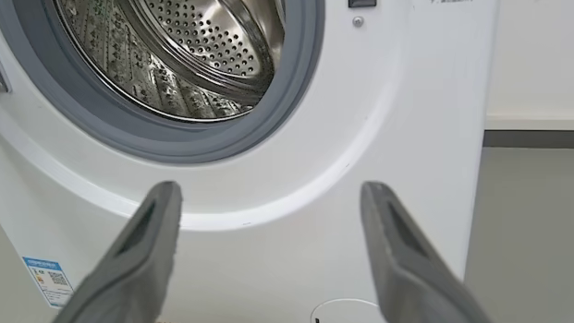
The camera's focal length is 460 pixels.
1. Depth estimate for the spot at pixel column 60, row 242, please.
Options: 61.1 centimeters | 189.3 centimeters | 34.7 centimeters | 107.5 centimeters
61.1 centimeters
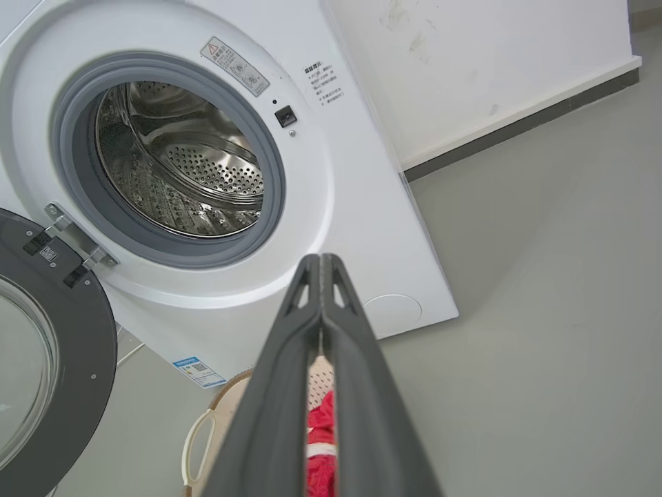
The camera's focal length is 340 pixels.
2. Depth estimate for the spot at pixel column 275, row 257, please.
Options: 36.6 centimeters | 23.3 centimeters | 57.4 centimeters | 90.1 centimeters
57.4 centimeters
